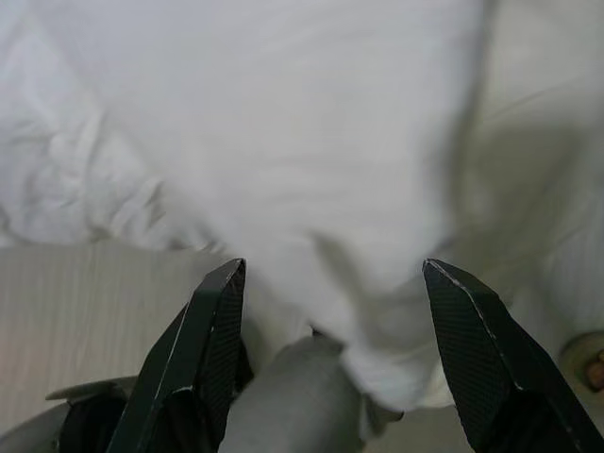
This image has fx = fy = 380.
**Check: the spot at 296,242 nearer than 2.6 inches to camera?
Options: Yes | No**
No

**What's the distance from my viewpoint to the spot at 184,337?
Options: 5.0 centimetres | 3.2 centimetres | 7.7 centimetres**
7.7 centimetres

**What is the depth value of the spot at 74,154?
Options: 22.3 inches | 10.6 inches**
10.6 inches

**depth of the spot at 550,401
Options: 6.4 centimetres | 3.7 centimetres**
6.4 centimetres

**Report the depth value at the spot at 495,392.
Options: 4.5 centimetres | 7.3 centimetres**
7.3 centimetres

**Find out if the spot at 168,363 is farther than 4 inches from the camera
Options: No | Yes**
No

